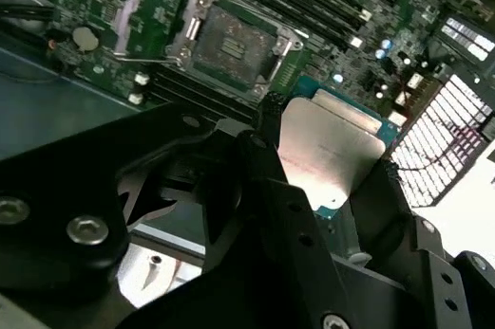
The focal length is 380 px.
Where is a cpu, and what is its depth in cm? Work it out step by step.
Pixel: (325, 141)
Edges: (281, 115), (363, 178)
Size in the image = sqrt((363 - 281)^2 + (178 - 115)^2) = 103 px
Actual size ≈ 4.2 cm
Depth = focal length * actual size / size in the image = 380 * 4.2 / 103 = 15.5 cm
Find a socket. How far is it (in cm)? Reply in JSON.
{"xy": [232, 42], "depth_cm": 32.0}
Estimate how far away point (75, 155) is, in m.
0.076
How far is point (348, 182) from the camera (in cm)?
15.4
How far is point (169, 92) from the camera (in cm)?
34.4
